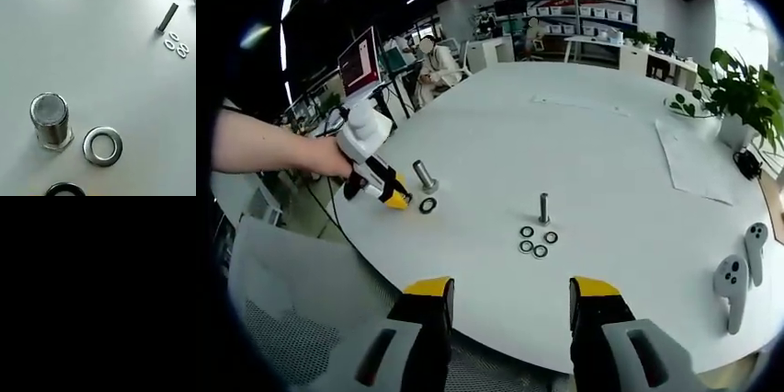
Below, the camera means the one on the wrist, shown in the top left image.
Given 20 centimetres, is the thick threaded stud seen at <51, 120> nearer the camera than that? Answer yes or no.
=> yes
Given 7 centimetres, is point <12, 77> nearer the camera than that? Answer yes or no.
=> no
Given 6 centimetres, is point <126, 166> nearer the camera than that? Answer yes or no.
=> no
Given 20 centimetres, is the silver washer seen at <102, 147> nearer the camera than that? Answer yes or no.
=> yes
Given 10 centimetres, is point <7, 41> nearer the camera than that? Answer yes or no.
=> no
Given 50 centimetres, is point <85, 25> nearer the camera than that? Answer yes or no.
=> yes
